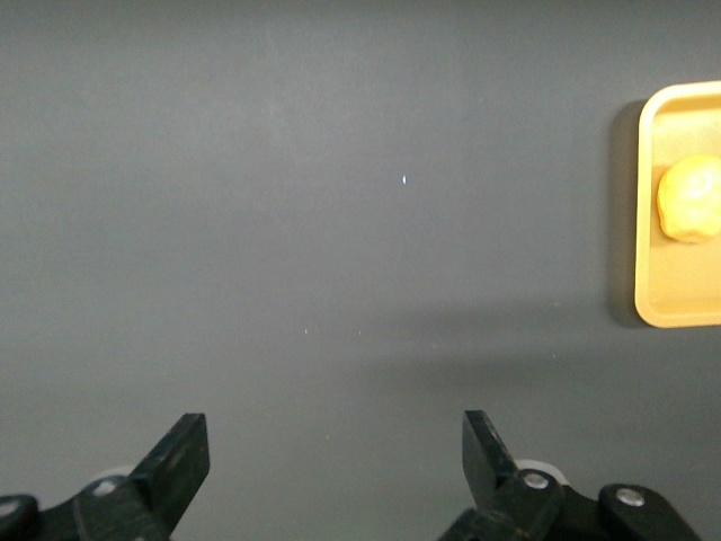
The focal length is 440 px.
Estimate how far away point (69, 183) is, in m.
0.522
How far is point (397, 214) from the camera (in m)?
0.513
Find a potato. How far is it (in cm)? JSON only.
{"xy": [690, 197], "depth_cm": 45.2}
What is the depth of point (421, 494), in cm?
56.8
